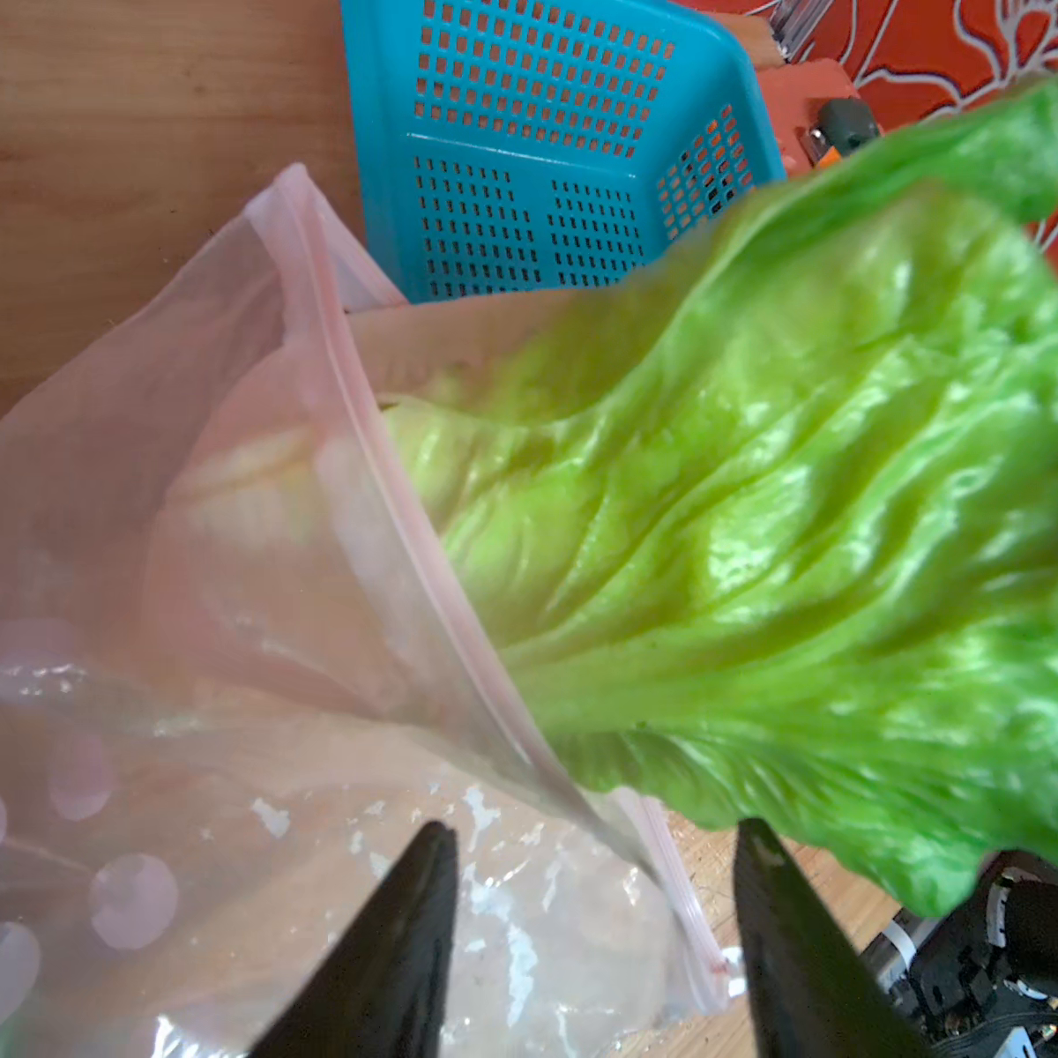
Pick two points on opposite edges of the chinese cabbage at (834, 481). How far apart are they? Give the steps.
Actual span ≈ 11.1 cm
Edges: (736, 204), (975, 877)
Span in pixels = √((975 - 736)² + (877 - 204)²) = 714 px
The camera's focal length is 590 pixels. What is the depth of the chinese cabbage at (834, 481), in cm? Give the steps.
Distance = focal length · actual span / span in pixels = 590 · 11.1 / 714 = 9.2 cm
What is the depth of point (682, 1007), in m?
0.314
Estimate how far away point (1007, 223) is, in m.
0.073
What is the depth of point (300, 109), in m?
0.374
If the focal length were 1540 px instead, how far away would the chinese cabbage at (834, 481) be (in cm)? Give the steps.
Distance = focal length · actual span / span in pixels = 1540 · 11.1 / 714 = 23.9 cm
